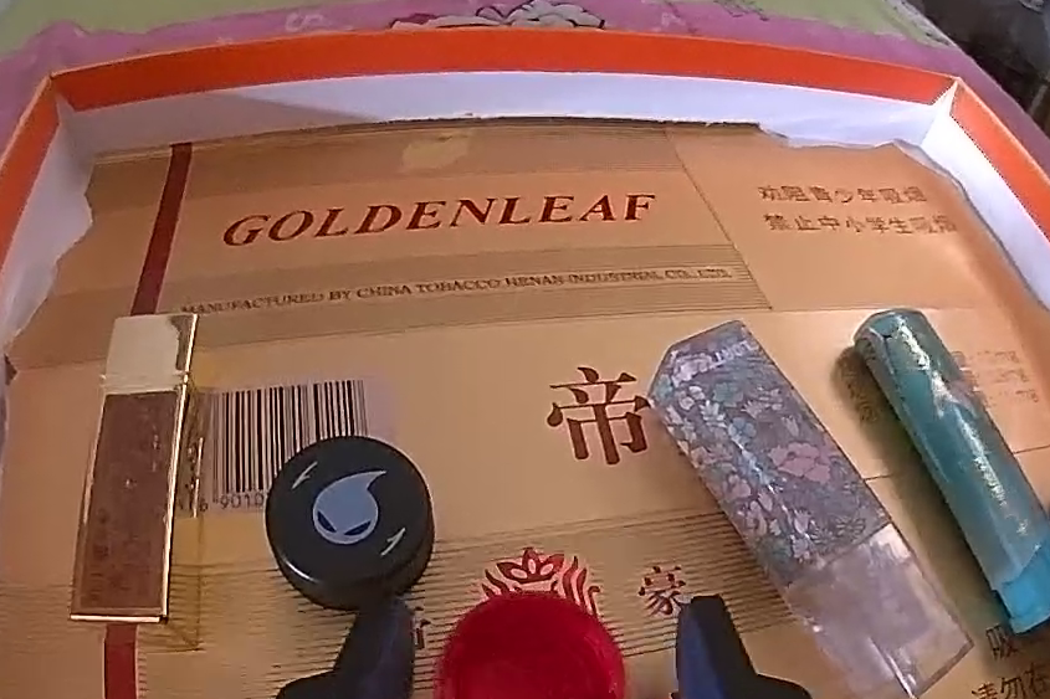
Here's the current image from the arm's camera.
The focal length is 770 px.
In top-left-origin pixel coordinates, would checking whether the y of the floral tube is below the y of the red cap @ <533, 688> numerically return true? -> yes
If someone looked at this image through the back of the sheet, on which side of the red cap @ <533, 688> would they see the black round lid, left or right? -> right
If this photo were mirrored by mistake, on which side of the red cap @ <533, 688> would the floral tube appear, right or left? -> left
Which direction, right or left in the image, do you nudge the black round lid to move it farther from the floral tube? -> left
Turn the image upside down: which of the red cap @ <533, 688> or the black round lid would now appear lower? -> the black round lid
